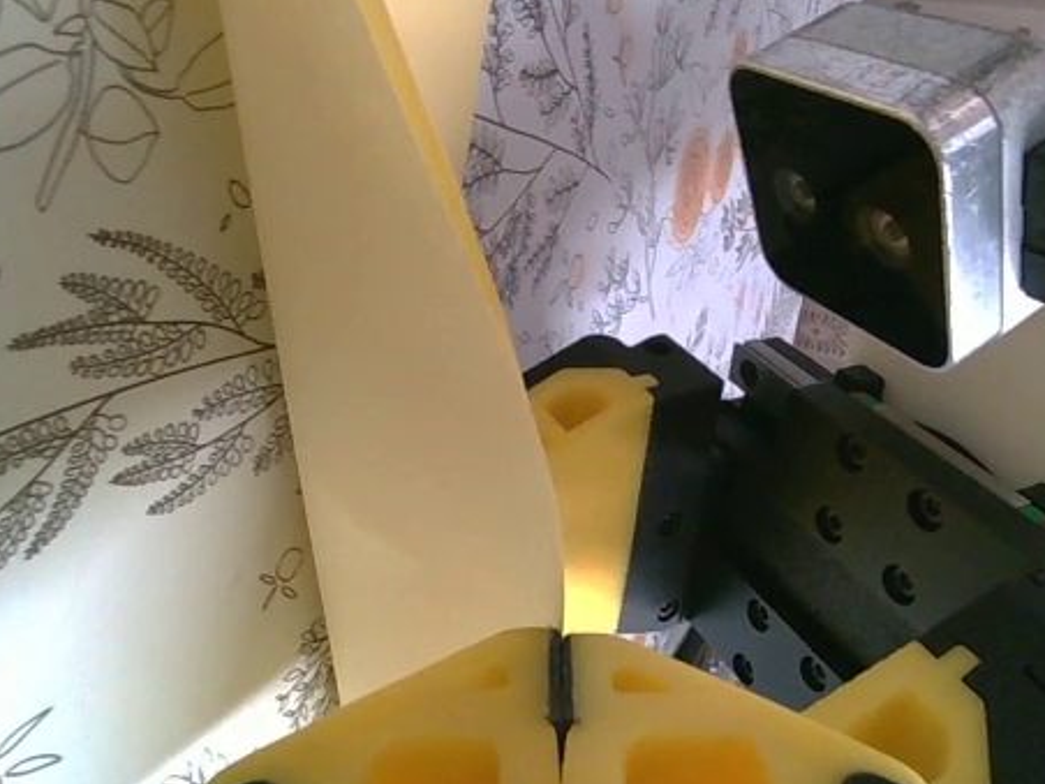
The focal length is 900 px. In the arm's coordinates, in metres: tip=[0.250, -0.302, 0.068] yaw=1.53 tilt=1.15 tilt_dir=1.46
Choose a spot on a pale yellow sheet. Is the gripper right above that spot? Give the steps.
Pale yellow sheet: at (433, 519)
Going straight down, the gripper lands at: (168, 541)
Offset right in the image ≈ 0.018 m
Offset up in the image ≈ -0.001 m
Image right, in the arm's axes = (cos(yaw), sin(yaw)) = (cos(1.53), sin(1.53)) = (0.041, 0.999)
Image up, in the arm's axes = (-sin(yaw), cos(yaw)) = (-0.999, 0.041)
Move = offset right · image right + offset up · image up = 0.018 · (0.041, 0.999) + (-0.001) · (-0.999, 0.041) = (0.002, 0.018) m
Target = tip + move = (0.250, -0.302) + (0.002, 0.018) = (0.252, -0.284) m
Length of the move = √(0.002² + 0.018²) = 0.018 m
Lined up (within 0.02 m)? 0.018 < 0.02, so yes
